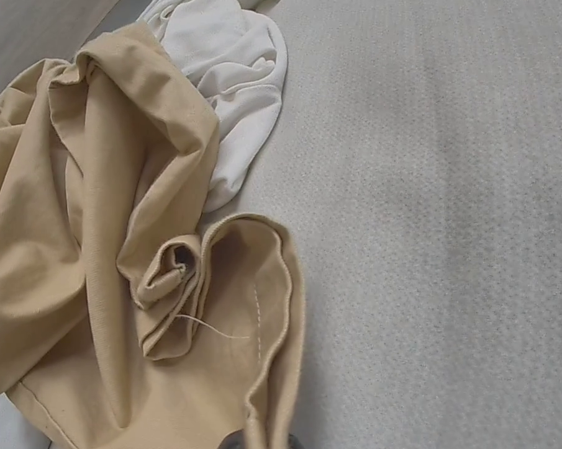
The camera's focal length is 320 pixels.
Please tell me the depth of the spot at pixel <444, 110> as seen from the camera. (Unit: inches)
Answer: It's about 3.7 in away.
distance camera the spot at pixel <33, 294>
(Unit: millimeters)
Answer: It's roughly 96 mm from the lens.
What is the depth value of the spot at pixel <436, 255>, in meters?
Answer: 0.078 m.
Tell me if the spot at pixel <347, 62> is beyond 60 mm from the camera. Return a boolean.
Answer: True
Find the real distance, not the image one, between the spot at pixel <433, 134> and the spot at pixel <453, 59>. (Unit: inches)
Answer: They're about 1.3 in apart.
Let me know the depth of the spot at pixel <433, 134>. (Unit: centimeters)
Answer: 9.4 cm from the camera.
